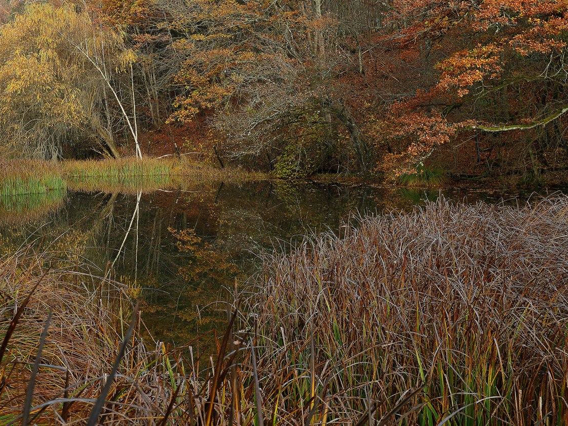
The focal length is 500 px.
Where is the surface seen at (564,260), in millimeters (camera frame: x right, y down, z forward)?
(1550, 264, 2744)

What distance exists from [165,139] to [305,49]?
396 inches

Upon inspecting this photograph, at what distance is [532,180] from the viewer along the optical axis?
12197mm

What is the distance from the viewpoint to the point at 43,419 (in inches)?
70.6

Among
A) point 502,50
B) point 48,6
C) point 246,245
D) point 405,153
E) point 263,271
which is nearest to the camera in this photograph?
point 263,271

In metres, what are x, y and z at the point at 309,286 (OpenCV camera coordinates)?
(0.15, 0.42, 2.90)

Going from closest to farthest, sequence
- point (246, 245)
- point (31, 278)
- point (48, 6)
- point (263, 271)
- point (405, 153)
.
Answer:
point (31, 278), point (263, 271), point (246, 245), point (405, 153), point (48, 6)

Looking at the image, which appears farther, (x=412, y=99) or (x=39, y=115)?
(x=39, y=115)

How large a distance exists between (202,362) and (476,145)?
42.3 ft

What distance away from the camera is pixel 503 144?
13823 mm

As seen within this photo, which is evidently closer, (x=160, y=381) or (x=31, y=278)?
(x=160, y=381)

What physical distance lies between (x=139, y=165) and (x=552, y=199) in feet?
44.9

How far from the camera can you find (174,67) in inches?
780

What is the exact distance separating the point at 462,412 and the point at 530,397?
0.28 metres

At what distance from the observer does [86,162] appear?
17985mm

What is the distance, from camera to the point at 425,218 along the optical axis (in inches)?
184

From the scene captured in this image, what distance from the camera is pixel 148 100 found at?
74.8ft

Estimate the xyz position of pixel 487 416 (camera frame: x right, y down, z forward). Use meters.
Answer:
(0.84, 0.84, 2.05)

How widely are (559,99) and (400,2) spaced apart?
4.45 metres

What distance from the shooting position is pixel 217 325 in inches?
160

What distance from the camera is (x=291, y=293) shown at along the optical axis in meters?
3.21

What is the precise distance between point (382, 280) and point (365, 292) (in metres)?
0.16
